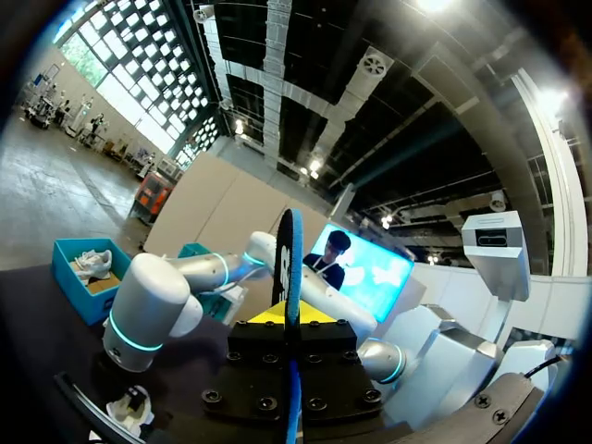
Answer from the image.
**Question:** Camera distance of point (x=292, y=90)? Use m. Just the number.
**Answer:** 4.32

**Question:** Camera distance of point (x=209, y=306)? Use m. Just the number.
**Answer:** 1.67

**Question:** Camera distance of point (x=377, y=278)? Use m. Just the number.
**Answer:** 1.69

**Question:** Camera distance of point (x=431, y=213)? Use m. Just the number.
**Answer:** 5.33

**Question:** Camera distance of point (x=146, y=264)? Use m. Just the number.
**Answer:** 0.19

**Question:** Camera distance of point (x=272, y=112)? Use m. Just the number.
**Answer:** 5.62

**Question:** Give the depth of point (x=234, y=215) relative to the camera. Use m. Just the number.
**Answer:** 2.33

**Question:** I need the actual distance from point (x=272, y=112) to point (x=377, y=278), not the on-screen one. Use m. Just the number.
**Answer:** 5.98

